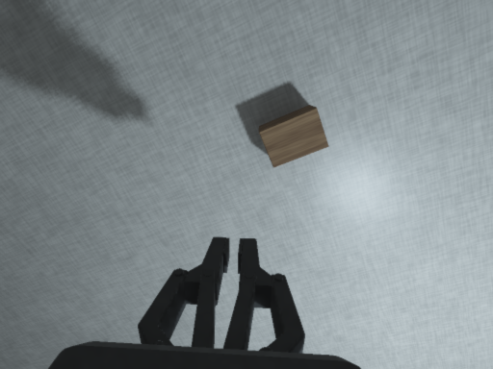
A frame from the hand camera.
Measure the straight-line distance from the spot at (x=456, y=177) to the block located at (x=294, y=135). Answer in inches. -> 7.8
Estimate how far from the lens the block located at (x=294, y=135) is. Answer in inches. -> 9.0
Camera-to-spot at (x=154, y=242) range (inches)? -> 12.8
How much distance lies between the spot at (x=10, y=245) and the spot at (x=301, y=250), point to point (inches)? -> 15.8
